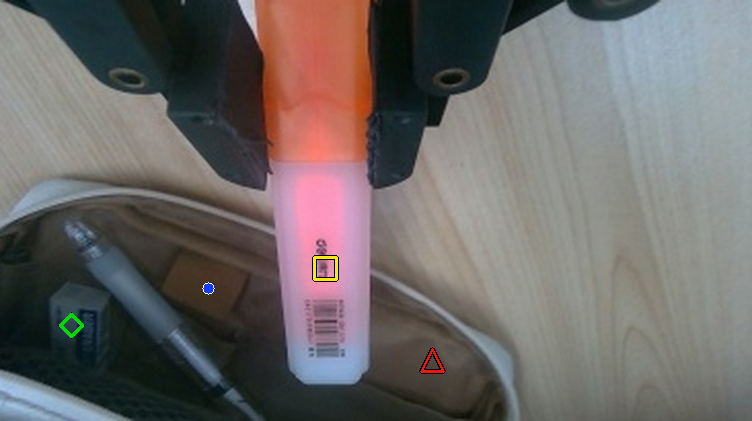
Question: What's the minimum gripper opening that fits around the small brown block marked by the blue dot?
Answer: About 0.026 m

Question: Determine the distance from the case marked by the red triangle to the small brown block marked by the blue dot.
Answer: About 0.101 m

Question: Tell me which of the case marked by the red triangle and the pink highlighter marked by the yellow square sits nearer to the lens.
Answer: The pink highlighter

